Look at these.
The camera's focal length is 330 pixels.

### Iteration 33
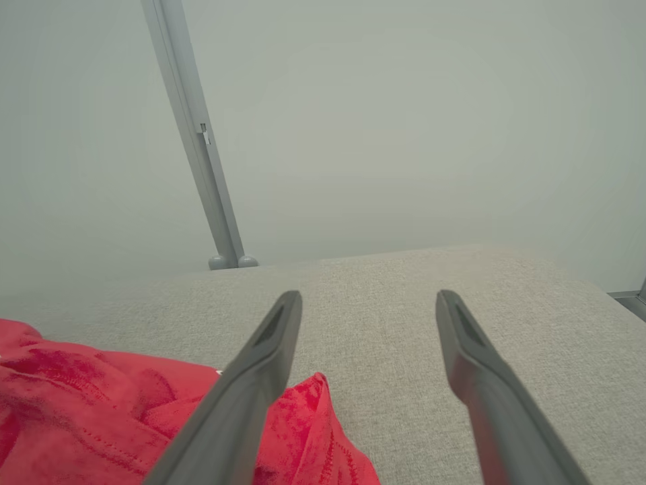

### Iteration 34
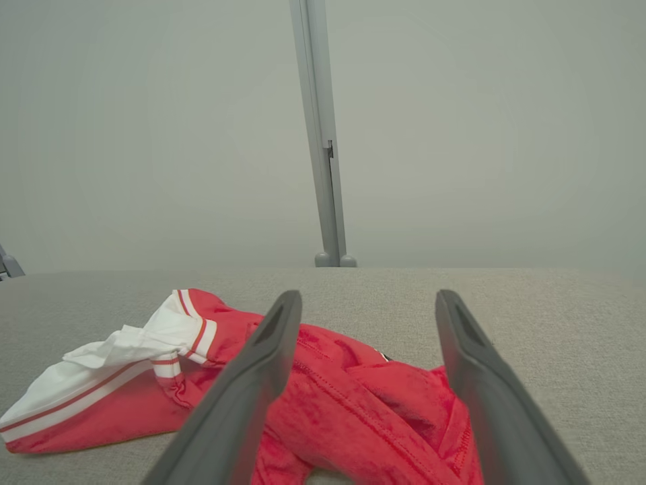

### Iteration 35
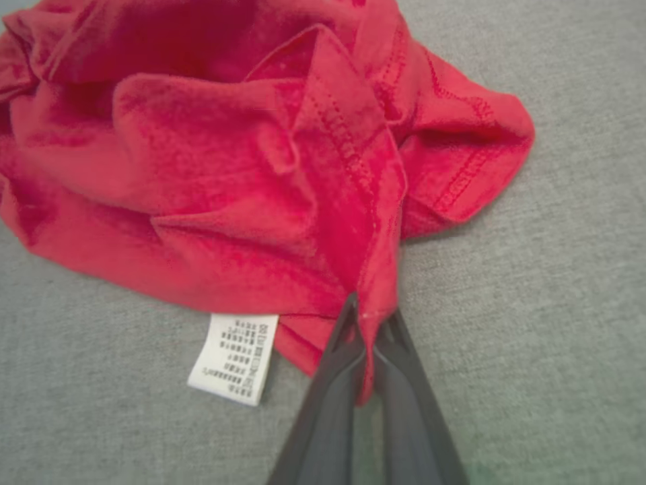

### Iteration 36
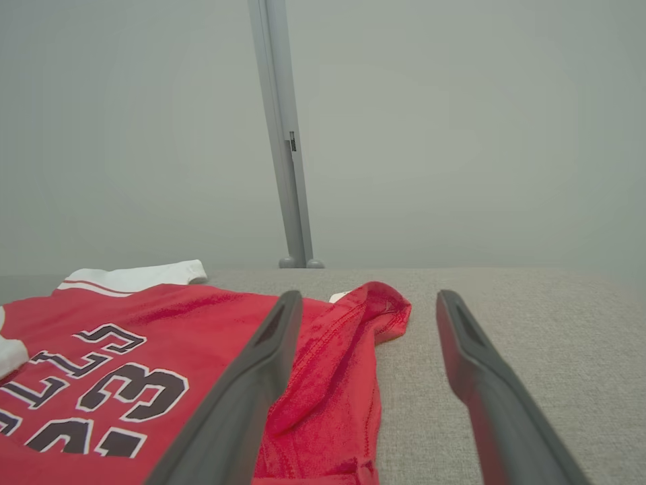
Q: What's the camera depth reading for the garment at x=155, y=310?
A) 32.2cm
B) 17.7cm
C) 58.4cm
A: A
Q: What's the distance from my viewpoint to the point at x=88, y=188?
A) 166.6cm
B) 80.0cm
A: B
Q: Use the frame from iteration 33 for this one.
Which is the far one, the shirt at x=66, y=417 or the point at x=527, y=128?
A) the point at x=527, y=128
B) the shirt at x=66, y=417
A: A
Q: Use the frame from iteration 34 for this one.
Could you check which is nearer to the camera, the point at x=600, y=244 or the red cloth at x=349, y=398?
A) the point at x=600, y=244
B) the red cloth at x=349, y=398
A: B
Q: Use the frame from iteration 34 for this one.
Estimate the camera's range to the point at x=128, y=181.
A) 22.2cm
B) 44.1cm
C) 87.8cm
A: C
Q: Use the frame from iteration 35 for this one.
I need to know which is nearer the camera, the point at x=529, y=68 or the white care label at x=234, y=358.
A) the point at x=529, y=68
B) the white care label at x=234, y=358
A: B
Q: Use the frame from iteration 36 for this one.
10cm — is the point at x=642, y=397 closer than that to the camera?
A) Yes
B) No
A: B
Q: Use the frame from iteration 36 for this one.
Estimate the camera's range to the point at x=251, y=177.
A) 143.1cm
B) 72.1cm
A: B
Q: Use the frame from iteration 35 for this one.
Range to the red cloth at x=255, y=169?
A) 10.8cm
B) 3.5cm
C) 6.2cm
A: A
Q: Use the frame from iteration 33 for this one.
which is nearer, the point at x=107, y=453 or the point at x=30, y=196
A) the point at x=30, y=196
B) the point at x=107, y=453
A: B
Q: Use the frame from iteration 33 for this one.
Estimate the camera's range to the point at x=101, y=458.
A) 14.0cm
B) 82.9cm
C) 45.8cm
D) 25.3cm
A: A
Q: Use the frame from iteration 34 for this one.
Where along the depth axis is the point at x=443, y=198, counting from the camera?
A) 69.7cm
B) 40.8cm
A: A
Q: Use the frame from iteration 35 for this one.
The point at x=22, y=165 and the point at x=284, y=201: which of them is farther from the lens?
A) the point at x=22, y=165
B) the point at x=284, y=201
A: A
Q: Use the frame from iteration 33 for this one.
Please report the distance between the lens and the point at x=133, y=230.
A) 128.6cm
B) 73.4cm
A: B
